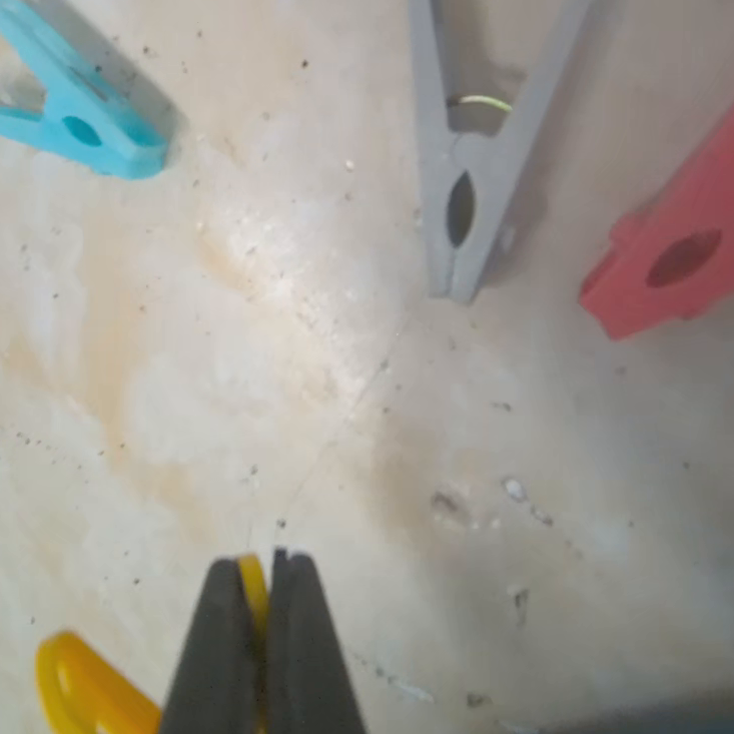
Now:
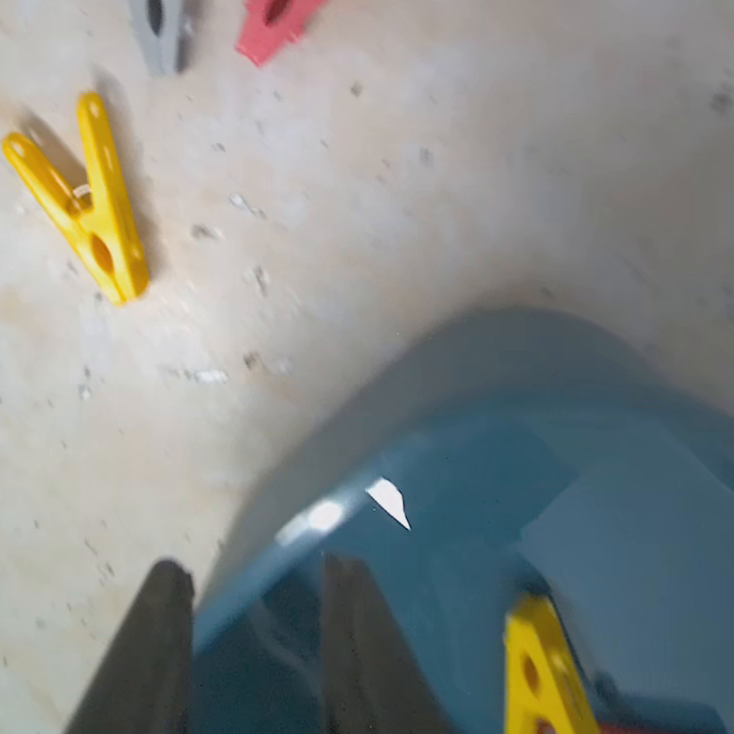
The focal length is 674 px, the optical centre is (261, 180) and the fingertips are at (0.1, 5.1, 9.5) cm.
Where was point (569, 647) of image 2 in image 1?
out of view
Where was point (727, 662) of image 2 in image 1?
out of view
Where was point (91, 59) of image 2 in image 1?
[343, 231]
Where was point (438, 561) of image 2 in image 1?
out of view
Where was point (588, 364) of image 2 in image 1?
out of view
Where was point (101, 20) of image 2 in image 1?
[369, 184]
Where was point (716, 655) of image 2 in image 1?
out of view
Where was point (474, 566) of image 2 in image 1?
out of view
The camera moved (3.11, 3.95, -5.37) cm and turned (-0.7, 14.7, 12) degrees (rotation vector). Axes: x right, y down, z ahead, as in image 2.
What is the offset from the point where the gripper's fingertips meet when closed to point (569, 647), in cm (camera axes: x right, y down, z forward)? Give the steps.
Same point in image 1: out of view, so can't triangulate
Depth by eye ≈ 18.7 cm
Right of the camera ≈ 8.6 cm
Down from the camera ≈ 12.1 cm
Offset = (right, down, depth) - fingertips = (8.6, 12.1, 18.7) - (0.1, 5.1, 9.5) = (8.5, 7.0, 9.2) cm
Between the fingers? no
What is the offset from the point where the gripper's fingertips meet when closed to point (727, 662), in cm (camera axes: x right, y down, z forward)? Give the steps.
Same point in image 1: out of view, so can't triangulate
Depth by eye ≈ 18.5 cm
Right of the camera ≈ 12.9 cm
Down from the camera ≈ 12.4 cm
Offset = (right, down, depth) - fingertips = (12.9, 12.4, 18.5) - (0.1, 5.1, 9.5) = (12.8, 7.3, 9.0) cm
Between the fingers? no
